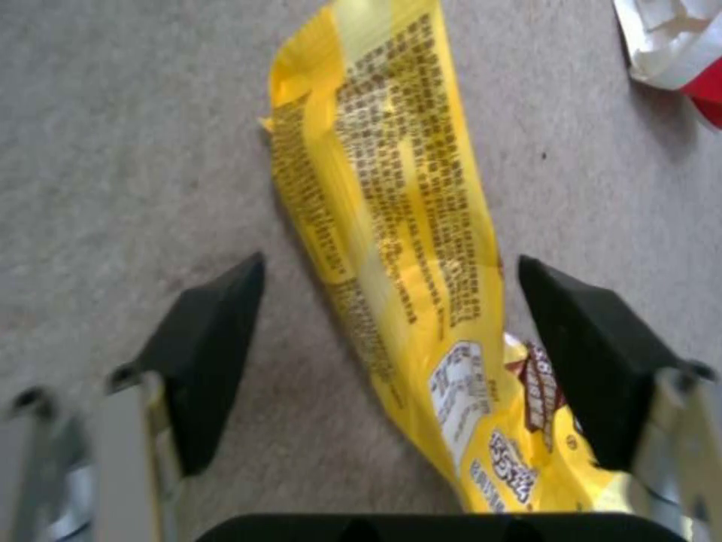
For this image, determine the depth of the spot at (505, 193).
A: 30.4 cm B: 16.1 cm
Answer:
B
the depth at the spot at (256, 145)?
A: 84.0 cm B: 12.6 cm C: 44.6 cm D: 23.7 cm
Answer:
B
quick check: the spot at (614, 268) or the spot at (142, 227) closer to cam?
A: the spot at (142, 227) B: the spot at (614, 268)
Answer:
A
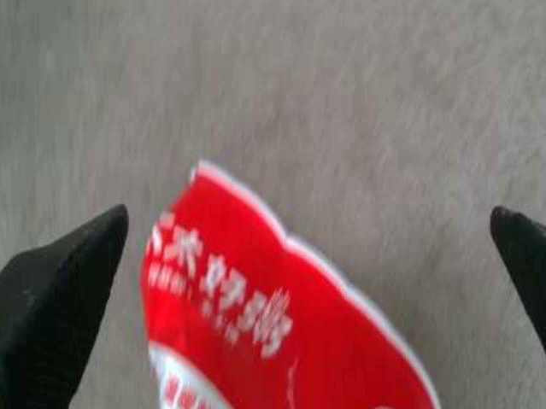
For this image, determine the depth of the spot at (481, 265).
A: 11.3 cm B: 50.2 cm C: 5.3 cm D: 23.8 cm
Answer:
D
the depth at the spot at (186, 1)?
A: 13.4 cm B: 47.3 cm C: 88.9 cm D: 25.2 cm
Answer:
D
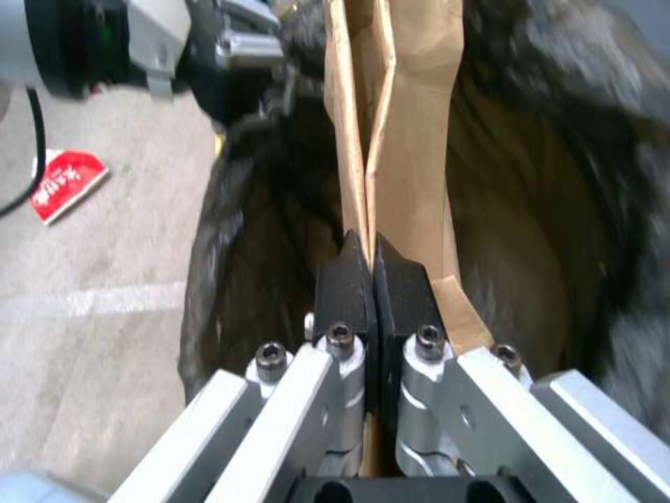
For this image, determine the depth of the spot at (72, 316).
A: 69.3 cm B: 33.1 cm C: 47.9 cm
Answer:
A
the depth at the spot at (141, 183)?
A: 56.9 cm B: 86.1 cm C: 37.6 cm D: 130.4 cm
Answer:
B
